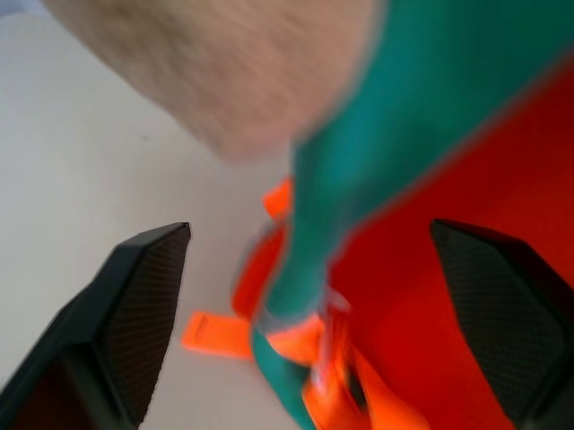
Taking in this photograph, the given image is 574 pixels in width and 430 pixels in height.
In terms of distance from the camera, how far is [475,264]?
0.081 m

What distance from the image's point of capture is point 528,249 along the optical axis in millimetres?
75

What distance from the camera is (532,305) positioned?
0.211ft

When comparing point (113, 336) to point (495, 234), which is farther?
point (495, 234)

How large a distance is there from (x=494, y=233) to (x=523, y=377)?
32 millimetres

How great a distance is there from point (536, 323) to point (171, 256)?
3.09 inches

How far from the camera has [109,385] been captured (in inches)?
2.38

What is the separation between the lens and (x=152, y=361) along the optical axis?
2.95 inches

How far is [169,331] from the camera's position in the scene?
3.42 inches

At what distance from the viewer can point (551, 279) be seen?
0.067 m

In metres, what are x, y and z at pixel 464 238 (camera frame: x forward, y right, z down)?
(0.087, 0.045, 0.006)

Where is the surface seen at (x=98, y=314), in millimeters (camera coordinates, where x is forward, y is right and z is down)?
(60, -31, 17)

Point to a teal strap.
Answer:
(360, 179)

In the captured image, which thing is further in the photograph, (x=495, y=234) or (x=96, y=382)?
(x=495, y=234)

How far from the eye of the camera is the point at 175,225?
95 mm
